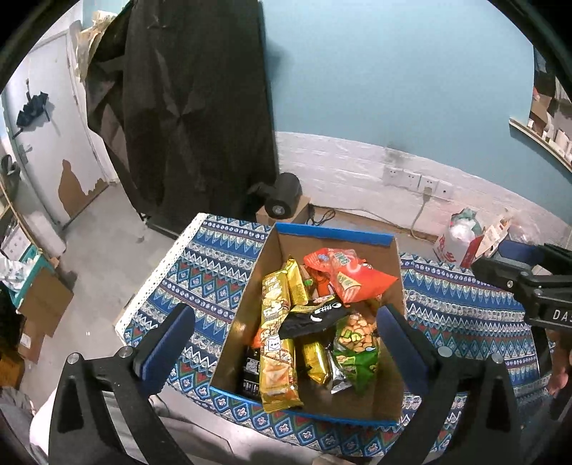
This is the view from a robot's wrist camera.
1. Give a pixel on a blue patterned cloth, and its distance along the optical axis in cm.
215,272, 47.9 centimetres
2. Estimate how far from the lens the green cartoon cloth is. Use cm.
not in this picture
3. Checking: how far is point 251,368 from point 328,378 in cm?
12.2
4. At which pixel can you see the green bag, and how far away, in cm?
358,351, 25.5 centimetres
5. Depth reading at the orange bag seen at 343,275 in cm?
25.0
